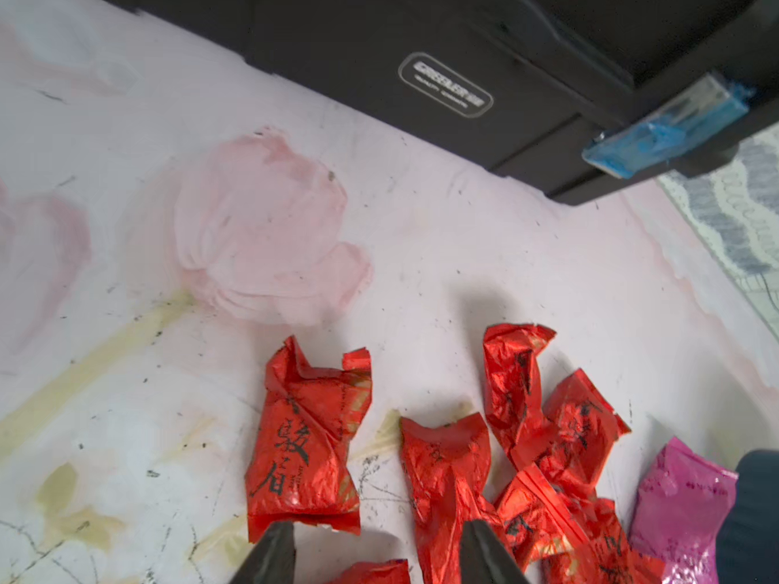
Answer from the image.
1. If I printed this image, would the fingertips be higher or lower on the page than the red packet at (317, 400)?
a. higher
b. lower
b
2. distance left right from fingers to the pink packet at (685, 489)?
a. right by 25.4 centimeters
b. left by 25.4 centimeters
a
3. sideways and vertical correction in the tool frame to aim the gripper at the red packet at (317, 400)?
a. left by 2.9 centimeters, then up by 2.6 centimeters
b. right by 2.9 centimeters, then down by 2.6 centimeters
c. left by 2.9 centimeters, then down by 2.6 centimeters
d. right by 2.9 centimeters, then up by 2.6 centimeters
c
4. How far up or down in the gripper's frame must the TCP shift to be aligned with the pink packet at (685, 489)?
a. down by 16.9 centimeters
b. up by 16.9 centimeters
a
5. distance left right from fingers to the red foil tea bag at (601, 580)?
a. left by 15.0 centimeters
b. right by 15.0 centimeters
b
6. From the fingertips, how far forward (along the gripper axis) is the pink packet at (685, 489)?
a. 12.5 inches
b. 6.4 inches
b
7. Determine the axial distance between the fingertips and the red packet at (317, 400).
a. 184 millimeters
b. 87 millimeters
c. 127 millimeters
b
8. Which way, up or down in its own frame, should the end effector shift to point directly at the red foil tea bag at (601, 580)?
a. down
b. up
a
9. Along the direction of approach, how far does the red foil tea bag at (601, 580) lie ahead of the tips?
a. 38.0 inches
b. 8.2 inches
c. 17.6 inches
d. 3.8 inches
d
